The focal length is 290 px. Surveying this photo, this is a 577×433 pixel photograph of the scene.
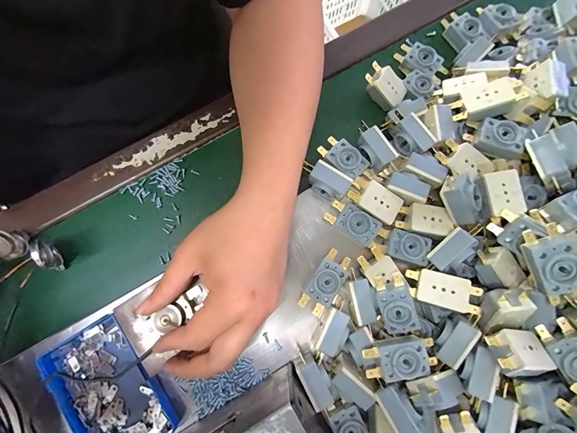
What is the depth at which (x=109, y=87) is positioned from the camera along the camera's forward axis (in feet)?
0.909

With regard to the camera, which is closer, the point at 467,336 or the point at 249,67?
the point at 467,336

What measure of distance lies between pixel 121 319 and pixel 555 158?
0.378 metres

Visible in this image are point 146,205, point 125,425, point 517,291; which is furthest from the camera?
point 146,205

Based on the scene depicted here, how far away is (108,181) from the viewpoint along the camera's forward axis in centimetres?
30.6

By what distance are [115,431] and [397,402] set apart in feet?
0.764

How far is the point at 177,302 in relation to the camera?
23.3cm

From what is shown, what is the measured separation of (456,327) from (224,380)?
19.9cm

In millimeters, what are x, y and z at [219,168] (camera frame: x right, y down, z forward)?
(-73, -51, 310)

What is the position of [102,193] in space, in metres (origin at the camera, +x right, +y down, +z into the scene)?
(-0.192, -0.024, 0.304)

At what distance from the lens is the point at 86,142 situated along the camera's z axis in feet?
0.953

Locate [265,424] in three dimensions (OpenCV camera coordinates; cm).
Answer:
(-1.5, 13.0, 18.4)

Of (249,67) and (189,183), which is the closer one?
(249,67)

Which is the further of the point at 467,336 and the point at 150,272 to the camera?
the point at 150,272

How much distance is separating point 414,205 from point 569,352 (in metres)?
0.149

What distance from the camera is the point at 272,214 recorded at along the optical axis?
0.231 m

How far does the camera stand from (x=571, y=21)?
0.312m

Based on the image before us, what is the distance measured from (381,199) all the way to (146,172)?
24.0cm

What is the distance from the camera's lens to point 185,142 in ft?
1.026

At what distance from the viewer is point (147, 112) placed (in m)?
0.308

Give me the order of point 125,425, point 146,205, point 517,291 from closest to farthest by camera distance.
point 517,291 < point 125,425 < point 146,205

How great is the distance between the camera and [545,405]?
210 millimetres

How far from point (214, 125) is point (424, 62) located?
0.237m
